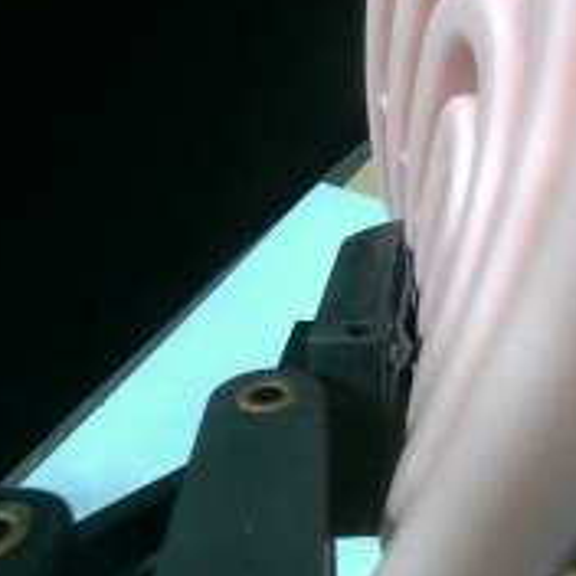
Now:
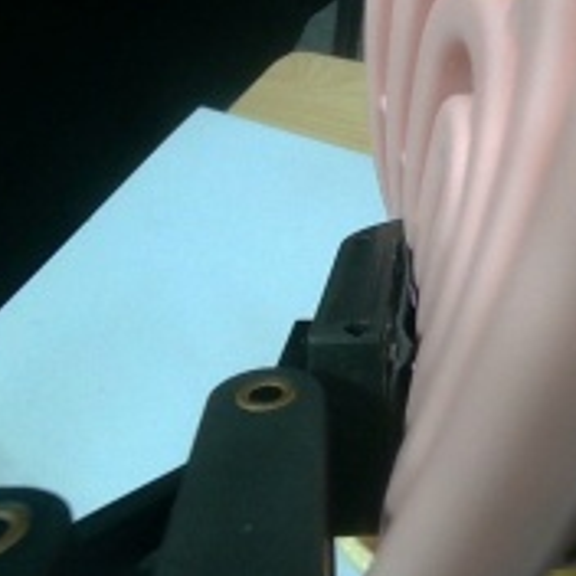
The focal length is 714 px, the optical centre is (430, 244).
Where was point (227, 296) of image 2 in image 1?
hidden
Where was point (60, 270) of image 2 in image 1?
[194, 330]
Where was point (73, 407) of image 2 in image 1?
hidden
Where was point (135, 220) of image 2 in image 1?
[263, 286]
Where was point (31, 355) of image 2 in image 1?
[169, 408]
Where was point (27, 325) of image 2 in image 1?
[166, 380]
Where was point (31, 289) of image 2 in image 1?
[168, 347]
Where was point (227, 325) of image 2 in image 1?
hidden
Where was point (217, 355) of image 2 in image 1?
hidden
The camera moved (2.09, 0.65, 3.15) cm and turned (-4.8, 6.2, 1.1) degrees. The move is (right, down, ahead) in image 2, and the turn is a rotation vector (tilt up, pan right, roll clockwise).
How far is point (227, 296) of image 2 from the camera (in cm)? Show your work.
Same point in image 1: hidden, so can't triangulate
Depth by eye ~ 42.8 cm
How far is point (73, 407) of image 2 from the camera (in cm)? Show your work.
Same point in image 1: hidden, so can't triangulate
Depth by eye ~ 41.3 cm
